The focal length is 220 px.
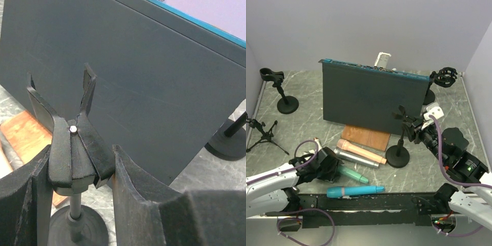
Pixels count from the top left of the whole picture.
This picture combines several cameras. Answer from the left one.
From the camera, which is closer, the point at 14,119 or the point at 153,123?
the point at 153,123

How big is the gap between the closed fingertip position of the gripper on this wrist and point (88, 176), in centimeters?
3.5

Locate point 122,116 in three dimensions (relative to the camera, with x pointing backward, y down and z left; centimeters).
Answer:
(-34.1, -1.0, 0.2)

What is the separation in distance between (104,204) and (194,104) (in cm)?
24.6

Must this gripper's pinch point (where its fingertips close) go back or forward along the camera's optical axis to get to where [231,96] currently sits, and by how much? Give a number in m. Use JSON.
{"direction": "forward", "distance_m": 0.113}

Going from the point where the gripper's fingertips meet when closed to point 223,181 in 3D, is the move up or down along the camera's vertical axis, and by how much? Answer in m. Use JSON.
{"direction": "down", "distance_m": 0.100}

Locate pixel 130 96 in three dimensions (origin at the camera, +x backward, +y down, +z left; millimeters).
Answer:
(-323, -38, -10)

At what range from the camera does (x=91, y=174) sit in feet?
0.378

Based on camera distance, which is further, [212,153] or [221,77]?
[212,153]

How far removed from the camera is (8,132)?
0.445 metres

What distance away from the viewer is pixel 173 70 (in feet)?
0.929

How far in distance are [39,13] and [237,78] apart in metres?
0.319

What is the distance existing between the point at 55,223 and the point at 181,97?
11.18 inches

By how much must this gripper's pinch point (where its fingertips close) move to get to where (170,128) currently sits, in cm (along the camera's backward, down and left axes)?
(-15.9, -1.1, -8.8)

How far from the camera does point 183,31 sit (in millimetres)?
264

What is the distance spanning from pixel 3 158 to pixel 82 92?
19.7 cm

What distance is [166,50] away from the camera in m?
0.280

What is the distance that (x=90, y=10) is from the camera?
31.5 centimetres

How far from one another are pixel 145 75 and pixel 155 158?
12.0 centimetres

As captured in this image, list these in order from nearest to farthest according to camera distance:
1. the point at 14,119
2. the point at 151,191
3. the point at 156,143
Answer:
the point at 151,191 < the point at 156,143 < the point at 14,119

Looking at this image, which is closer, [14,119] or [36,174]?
[36,174]

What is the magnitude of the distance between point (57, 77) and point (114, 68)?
0.124 metres

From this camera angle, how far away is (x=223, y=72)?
25.7 cm

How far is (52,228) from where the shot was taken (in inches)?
14.12

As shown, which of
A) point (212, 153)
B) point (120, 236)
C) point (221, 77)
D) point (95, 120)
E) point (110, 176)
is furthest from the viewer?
point (212, 153)

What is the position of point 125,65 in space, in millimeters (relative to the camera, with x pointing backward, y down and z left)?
(-314, -80, -2)

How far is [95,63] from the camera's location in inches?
13.28
